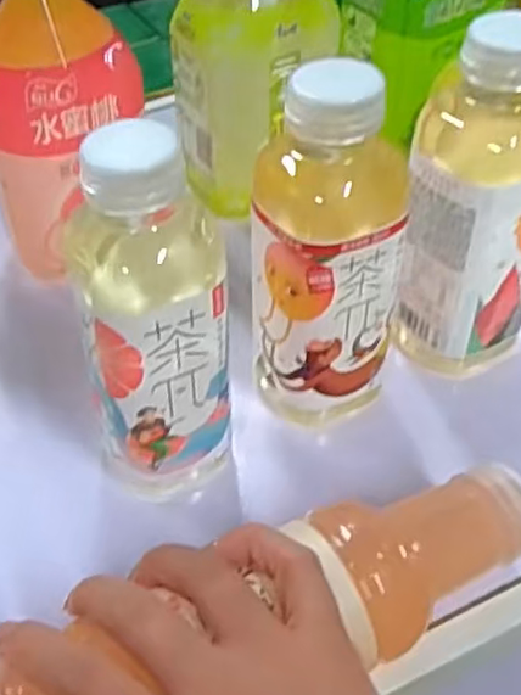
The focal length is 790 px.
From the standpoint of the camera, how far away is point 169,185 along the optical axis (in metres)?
0.30

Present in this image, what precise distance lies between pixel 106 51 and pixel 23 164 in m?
0.08

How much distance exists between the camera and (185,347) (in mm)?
335

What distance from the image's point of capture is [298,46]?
18.73 inches

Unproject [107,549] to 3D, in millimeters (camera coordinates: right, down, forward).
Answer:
(-78, 101, 394)

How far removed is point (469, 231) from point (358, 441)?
0.13 metres

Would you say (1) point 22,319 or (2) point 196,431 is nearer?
(2) point 196,431

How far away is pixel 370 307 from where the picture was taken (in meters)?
0.38

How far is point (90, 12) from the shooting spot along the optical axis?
0.43 metres

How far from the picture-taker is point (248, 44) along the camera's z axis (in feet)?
1.52

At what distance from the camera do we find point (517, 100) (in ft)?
1.20

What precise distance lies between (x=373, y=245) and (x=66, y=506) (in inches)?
8.01

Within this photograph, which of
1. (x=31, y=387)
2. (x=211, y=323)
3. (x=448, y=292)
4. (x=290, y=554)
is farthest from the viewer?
(x=31, y=387)

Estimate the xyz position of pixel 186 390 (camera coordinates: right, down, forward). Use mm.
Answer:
(-34, 19, 353)

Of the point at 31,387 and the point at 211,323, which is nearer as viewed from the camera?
the point at 211,323

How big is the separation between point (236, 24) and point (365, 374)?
21.4cm

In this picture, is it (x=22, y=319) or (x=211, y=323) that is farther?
(x=22, y=319)

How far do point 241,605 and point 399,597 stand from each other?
7.4 cm

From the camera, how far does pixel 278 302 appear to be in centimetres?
37.9

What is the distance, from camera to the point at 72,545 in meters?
0.39

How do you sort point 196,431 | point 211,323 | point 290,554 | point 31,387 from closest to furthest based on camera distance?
point 290,554 < point 211,323 < point 196,431 < point 31,387

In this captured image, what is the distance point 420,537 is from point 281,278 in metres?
0.13

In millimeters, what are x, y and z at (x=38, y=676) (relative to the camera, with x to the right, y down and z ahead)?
(-75, 111, 263)
